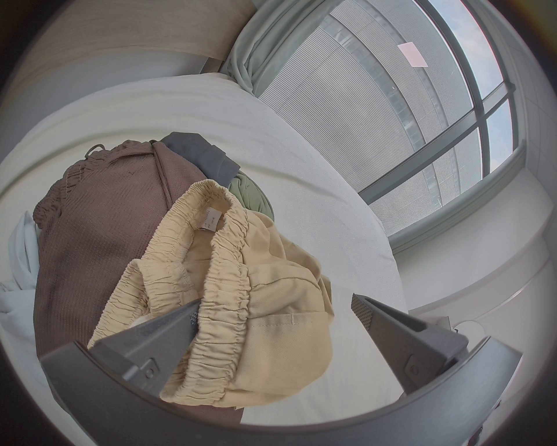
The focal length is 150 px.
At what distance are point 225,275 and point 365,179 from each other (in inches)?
61.71

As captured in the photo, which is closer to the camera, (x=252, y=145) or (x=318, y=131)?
(x=252, y=145)

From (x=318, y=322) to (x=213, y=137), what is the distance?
1.309 feet

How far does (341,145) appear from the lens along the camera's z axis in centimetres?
109.0

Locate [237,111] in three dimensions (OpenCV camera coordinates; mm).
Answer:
(-158, -431, 486)

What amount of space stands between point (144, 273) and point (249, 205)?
178 mm

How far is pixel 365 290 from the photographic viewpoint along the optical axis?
1.498 ft

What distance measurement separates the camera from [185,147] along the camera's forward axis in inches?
7.50

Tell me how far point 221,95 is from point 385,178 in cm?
146.1

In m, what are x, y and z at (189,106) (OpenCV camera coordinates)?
(-0.247, -0.326, 0.315)

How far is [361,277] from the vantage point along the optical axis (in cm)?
47.7

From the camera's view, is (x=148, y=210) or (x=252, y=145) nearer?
(x=148, y=210)

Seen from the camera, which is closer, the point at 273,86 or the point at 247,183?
the point at 247,183

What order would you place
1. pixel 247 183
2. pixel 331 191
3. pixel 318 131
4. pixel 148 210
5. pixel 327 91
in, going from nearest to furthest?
pixel 148 210, pixel 247 183, pixel 331 191, pixel 327 91, pixel 318 131

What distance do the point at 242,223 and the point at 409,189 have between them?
171.5cm

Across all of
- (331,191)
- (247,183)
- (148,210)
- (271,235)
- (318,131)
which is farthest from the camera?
(318,131)

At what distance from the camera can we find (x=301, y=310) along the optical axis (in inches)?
3.84

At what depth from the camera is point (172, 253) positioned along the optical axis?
12.9cm

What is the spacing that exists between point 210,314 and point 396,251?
7.278 ft

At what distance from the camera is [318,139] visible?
107.3 cm

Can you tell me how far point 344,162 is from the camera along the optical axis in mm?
1202

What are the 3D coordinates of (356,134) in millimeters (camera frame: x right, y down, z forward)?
(624, -702, 1002)

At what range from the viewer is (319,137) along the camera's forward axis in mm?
1061
